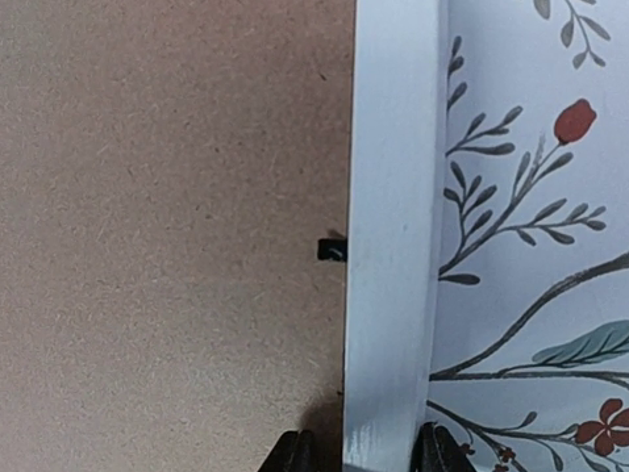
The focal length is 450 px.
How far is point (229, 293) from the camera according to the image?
0.321 feet

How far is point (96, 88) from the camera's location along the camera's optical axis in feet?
0.348

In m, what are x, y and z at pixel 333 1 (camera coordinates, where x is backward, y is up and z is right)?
(-0.080, 0.046, 0.003)

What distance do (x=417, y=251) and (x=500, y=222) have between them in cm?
2.0

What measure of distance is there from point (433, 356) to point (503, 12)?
0.244 feet

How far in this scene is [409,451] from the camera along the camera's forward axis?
0.084 m

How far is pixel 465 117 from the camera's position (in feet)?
0.274

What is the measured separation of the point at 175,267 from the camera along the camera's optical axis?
0.103 metres

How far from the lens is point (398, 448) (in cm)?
8.5

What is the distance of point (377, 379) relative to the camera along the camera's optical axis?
0.277 feet

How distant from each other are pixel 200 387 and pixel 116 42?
0.090 meters

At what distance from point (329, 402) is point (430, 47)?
0.075 metres

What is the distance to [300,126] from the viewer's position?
0.283 feet

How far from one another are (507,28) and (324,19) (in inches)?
1.45

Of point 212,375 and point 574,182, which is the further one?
point 212,375

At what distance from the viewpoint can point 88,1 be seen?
0.105 m

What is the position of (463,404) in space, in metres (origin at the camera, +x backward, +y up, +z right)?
(-0.092, -0.038, 0.033)

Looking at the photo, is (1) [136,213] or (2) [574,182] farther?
(1) [136,213]

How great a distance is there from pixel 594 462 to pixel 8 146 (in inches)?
7.59

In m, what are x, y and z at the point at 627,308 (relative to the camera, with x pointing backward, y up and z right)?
(-0.075, -0.016, 0.063)
